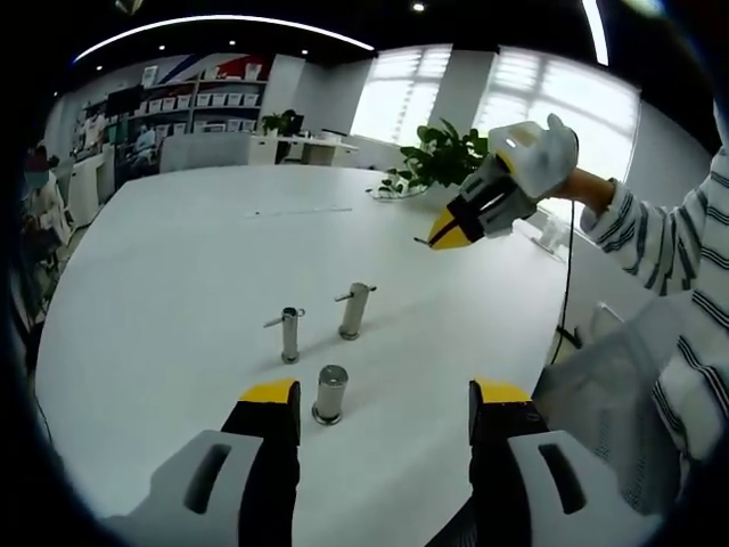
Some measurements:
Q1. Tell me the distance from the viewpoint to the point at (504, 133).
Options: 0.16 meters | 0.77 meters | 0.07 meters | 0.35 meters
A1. 0.16 meters

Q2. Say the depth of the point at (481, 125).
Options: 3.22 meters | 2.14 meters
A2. 2.14 meters

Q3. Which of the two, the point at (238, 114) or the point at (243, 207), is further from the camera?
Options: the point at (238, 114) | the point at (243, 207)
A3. the point at (238, 114)

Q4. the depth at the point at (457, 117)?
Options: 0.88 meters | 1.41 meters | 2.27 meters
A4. 2.27 meters

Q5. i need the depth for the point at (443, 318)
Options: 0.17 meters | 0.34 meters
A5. 0.34 meters

